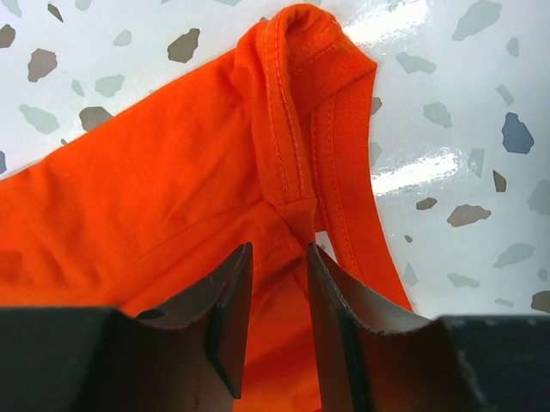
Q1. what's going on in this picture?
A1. Two dark gripper fingers are held over a crumpled piece of bright orange-red clothing lying on a pale, shiny surface with grey, green and brown flecks.

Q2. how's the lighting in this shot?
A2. It's brightly lit, with white glare reflecting off the shiny surface.

Q3. So how far away from us is the orange-red t-shirt at <155, 172> in this picture? Roughly is fine.
A3. Around 18 centimeters.

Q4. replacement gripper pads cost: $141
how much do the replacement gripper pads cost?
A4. $141

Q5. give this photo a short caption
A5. A dark gripper reaches over a bunched orange-red garment on a speckled surface.

Q6. Need depth of the point at <318, 27> from the camera. Roughly is fine.
A6. Around 14 centimeters.

